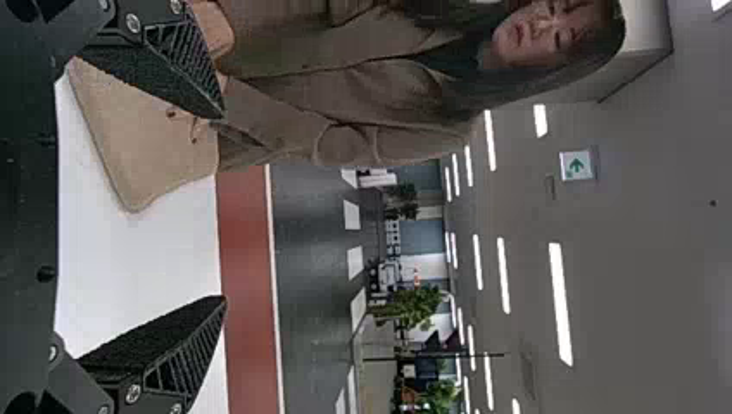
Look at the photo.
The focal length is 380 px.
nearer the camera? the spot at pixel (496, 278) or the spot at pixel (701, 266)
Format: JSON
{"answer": "spot at pixel (701, 266)"}

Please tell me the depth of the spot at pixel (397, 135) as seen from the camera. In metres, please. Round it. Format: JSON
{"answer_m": 0.8}

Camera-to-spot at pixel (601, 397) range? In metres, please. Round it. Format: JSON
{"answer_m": 3.2}

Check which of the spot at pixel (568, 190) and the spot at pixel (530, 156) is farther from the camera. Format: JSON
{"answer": "spot at pixel (530, 156)"}

